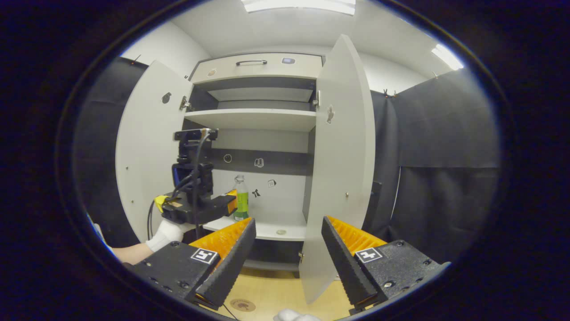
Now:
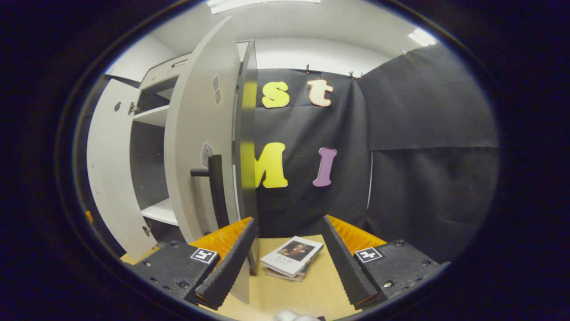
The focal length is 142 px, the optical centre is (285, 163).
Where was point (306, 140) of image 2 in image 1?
hidden
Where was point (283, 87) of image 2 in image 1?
hidden
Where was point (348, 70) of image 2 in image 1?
[382, 87]
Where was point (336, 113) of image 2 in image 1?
hidden
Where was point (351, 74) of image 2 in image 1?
[385, 91]
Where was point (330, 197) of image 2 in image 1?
hidden
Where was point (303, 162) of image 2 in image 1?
hidden
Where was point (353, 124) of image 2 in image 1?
[387, 141]
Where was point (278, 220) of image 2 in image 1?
hidden
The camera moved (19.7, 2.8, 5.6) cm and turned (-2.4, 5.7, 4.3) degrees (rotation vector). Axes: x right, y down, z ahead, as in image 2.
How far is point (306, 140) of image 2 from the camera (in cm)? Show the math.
Match in image 1: hidden, so can't triangulate
Estimated depth ≈ 90.3 cm
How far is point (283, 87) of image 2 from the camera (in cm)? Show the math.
Match in image 1: hidden, so can't triangulate
Estimated depth ≈ 88.1 cm
